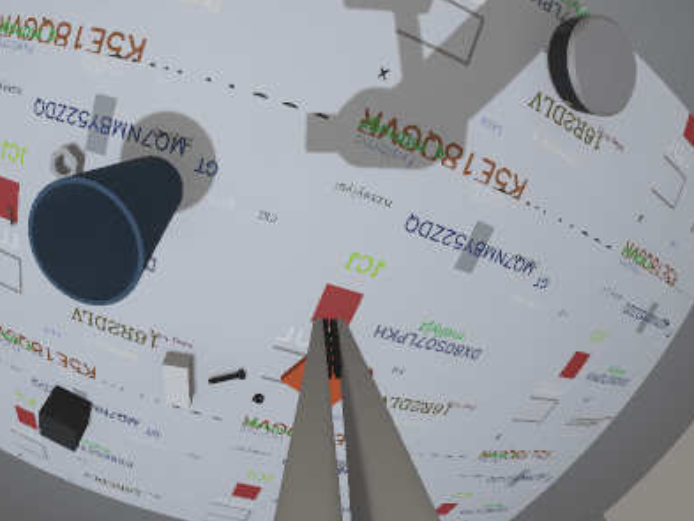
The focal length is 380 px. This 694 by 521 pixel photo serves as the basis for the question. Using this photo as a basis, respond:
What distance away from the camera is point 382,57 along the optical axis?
248 mm

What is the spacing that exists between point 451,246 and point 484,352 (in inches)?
5.34

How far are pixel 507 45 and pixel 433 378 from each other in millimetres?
321

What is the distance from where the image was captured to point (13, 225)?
254 millimetres

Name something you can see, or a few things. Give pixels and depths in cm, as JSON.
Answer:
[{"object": "nut", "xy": [60, 165], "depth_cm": 24.0}, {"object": "bolt", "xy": [228, 377], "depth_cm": 34.5}, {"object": "can", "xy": [592, 64], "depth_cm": 23.1}, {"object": "cup", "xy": [98, 230], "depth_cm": 22.0}, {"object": "block", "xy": [179, 378], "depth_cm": 32.3}]

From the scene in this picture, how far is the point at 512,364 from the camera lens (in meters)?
0.396

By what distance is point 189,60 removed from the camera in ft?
0.754

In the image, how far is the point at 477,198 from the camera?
0.304m

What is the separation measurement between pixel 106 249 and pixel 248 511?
1.512ft

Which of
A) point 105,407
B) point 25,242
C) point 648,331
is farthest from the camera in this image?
point 648,331

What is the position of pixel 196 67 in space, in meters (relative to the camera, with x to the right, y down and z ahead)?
(-0.104, -0.136, 0.233)

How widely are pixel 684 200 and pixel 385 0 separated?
41.7 centimetres

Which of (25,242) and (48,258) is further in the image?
(25,242)

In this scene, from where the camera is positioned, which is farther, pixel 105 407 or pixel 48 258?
pixel 105 407

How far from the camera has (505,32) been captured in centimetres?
24.7

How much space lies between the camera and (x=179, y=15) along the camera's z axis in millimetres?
214

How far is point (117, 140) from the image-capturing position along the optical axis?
0.805 feet

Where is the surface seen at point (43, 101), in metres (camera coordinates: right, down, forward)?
(-0.241, -0.126, 0.219)
